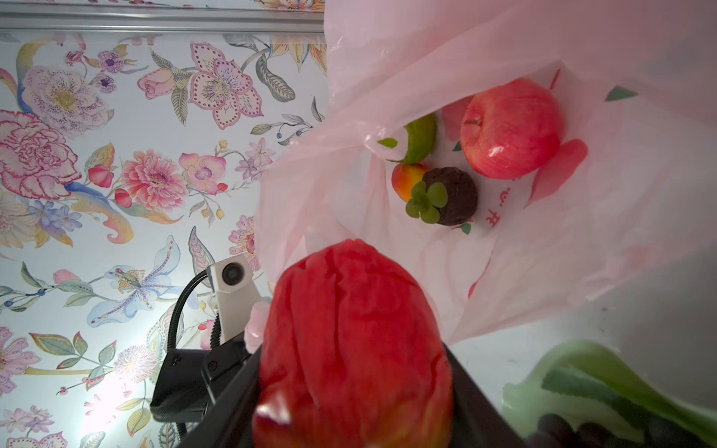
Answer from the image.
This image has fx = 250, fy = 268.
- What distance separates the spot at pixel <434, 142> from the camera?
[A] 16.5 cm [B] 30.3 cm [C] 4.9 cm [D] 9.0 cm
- [B] 30.3 cm
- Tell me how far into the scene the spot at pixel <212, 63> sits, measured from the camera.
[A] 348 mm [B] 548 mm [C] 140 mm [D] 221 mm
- [B] 548 mm
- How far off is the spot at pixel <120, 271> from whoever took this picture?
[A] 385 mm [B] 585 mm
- [B] 585 mm
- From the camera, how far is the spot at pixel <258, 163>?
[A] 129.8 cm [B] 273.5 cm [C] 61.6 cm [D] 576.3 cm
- [C] 61.6 cm
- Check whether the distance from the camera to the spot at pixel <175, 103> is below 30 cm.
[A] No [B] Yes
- [A] No
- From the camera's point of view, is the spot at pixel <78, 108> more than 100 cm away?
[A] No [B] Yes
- [A] No
